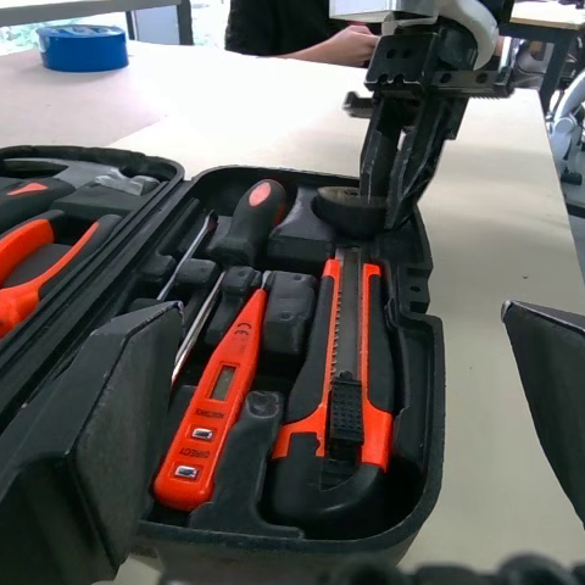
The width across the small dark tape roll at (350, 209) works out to 4.4 cm.
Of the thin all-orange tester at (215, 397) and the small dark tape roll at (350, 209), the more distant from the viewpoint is the small dark tape roll.
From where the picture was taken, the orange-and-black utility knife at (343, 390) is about 17.2 cm away.
